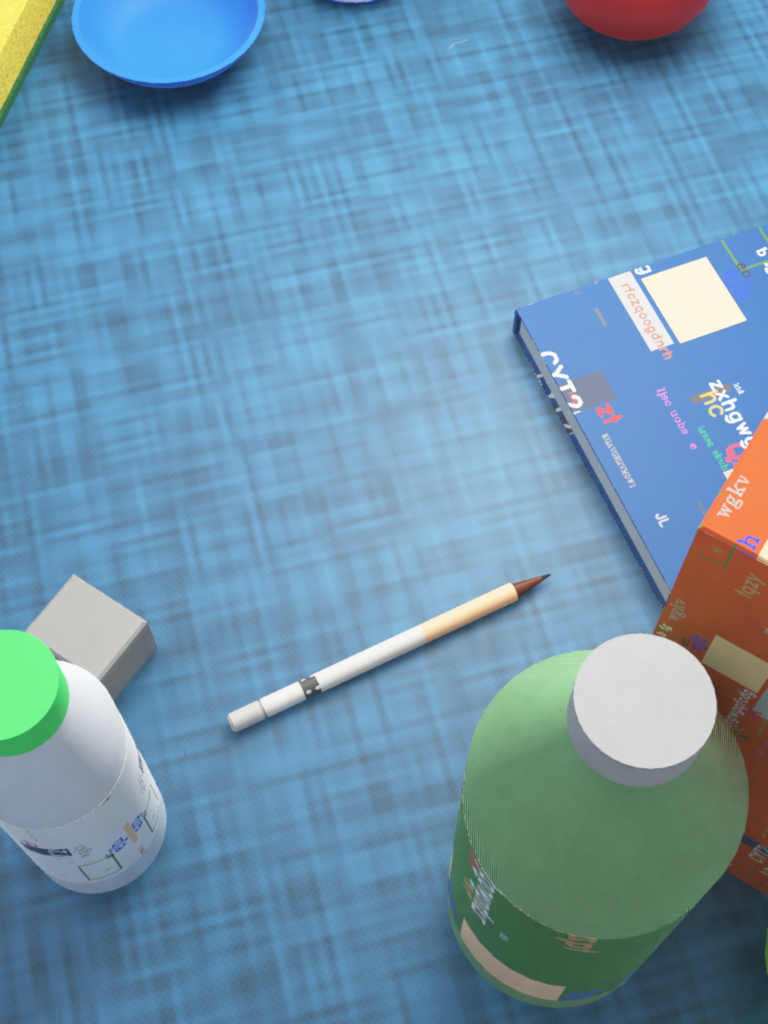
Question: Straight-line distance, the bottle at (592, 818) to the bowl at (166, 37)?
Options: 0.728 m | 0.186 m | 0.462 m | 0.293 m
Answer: 0.462 m

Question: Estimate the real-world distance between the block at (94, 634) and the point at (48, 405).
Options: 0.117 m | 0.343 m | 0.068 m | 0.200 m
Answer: 0.117 m

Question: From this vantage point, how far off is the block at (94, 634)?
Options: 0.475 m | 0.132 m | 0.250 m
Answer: 0.475 m

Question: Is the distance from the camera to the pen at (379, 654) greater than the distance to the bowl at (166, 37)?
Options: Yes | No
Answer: No

